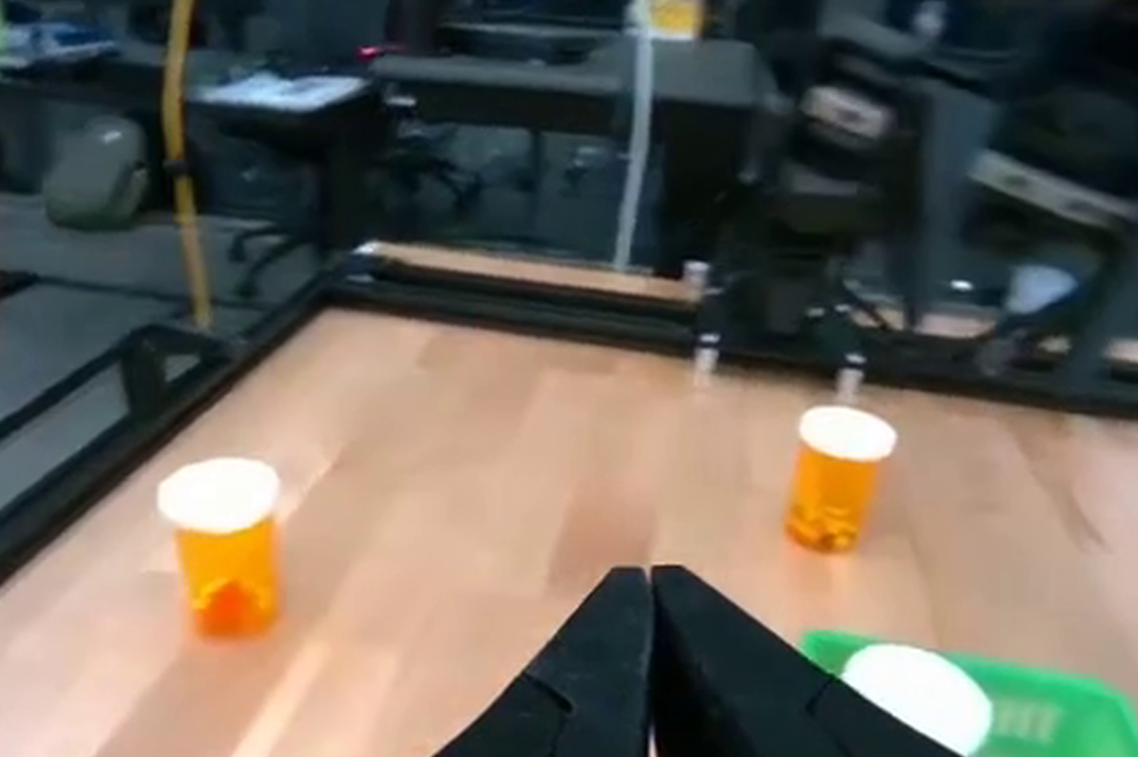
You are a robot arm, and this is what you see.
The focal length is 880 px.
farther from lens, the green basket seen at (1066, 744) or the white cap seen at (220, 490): the white cap
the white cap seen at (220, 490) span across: 4.7 cm
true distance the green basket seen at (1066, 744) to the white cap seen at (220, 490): 33.7 cm
